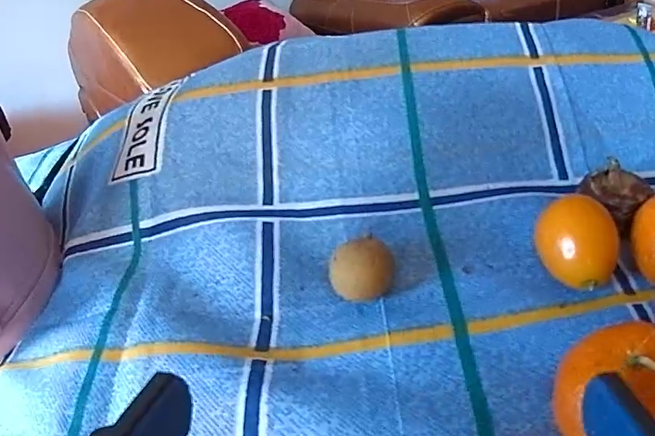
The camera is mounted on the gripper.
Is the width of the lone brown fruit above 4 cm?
nope
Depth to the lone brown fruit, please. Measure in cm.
about 19.0 cm
